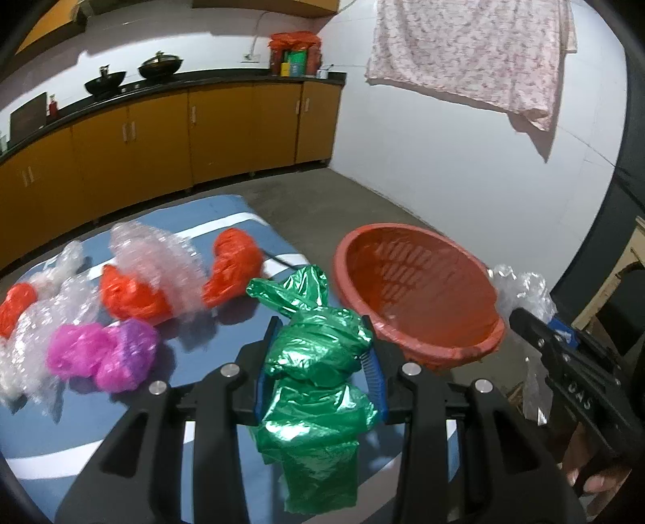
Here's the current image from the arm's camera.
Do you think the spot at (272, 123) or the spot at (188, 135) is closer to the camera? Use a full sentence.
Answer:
Comparing how far the spot at (272, 123) and the spot at (188, 135) are from the camera, the nearer is the spot at (188, 135).
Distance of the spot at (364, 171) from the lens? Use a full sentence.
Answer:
The distance from the camera to the spot at (364, 171) is 1.8 m.
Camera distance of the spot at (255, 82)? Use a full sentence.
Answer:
Looking through the camera, the spot at (255, 82) is about 1.2 m away.
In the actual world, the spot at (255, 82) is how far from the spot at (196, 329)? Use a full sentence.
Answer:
The distance separating the spot at (255, 82) and the spot at (196, 329) is roughly 1.6 m.
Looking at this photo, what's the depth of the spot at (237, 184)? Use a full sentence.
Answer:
Measured from the camera, the spot at (237, 184) is 1.6 m away.
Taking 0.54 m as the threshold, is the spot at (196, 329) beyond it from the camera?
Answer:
No
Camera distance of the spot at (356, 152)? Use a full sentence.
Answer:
In camera coordinates, the spot at (356, 152) has a depth of 1.8 m.
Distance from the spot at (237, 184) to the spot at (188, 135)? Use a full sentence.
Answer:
Measured point to point, the spot at (188, 135) and the spot at (237, 184) are 0.5 m apart.
